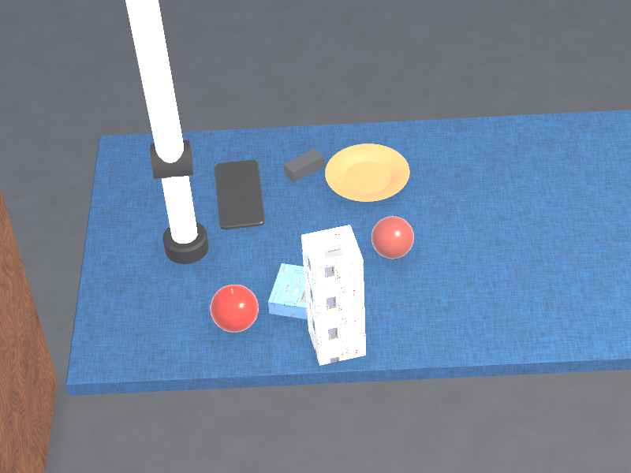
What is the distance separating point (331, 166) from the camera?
7.325ft

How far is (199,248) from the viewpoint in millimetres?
2094

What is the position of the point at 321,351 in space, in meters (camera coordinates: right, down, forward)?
(0.009, 0.168, 1.935)

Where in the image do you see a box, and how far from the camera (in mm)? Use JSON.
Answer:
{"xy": [289, 292], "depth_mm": 2020}

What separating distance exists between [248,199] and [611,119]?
0.647 meters

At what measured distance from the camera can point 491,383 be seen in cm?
278.7

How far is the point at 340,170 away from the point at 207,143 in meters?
0.245

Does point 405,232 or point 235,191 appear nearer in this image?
point 405,232

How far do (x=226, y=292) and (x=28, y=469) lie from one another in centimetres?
79.2

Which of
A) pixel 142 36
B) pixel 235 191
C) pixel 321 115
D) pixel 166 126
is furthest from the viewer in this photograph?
pixel 321 115

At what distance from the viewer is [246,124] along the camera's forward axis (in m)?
3.396

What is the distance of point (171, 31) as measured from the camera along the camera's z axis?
12.072 feet

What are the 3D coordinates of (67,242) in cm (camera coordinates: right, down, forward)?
(-58.2, 1.4, 313.2)

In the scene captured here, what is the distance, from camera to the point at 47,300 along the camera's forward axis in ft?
9.864

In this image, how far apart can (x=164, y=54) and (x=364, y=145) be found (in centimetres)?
55.6

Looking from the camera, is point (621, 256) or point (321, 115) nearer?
point (621, 256)

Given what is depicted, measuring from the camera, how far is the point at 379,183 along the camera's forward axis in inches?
87.13

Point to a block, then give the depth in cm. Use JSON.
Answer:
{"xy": [304, 165], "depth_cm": 222.4}

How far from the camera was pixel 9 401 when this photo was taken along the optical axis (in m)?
2.427
